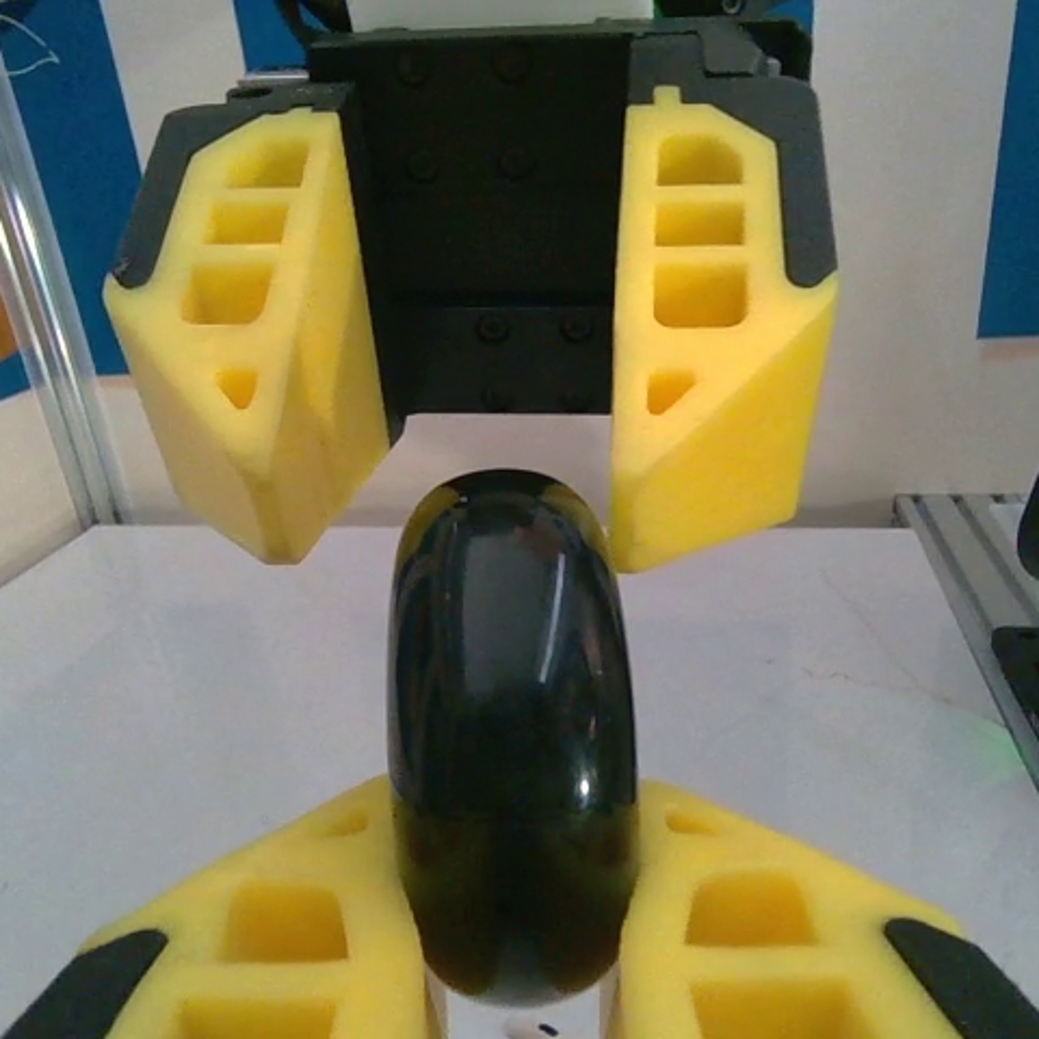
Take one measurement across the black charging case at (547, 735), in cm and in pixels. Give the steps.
Actual size ≈ 1.9 cm
Edges: (387, 743), (636, 732)
Size in pixels = √((636 - 387)² + (743 - 732)²) = 249 px
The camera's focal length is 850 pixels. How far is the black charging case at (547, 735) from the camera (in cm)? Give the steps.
Distance from the camera = focal length · actual size / size in pixels = 850 · 1.9 / 249 = 6.5 cm
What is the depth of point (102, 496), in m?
0.820
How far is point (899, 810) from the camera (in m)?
0.378
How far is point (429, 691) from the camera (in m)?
0.062
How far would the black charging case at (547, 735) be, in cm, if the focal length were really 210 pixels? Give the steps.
Distance from the camera = focal length · actual size / size in pixels = 210 · 1.9 / 249 = 1.6 cm
